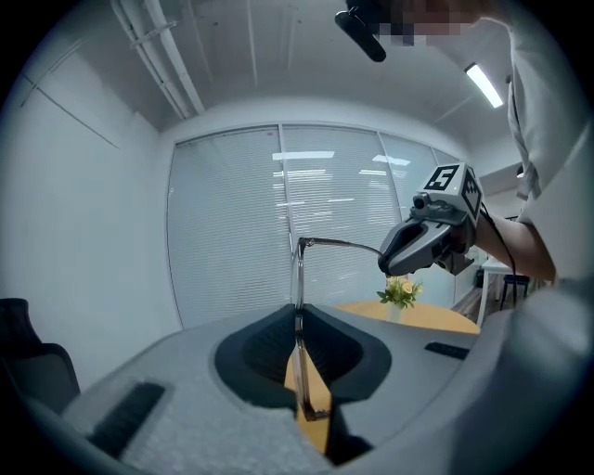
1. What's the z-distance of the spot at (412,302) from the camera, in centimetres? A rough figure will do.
44 cm
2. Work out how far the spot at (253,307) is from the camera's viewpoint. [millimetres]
1000 mm
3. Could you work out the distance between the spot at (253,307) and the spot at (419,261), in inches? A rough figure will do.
44 in
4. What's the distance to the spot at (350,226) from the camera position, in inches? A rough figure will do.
44 in
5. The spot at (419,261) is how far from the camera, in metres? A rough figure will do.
0.14 m
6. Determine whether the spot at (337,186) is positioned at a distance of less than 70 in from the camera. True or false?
true
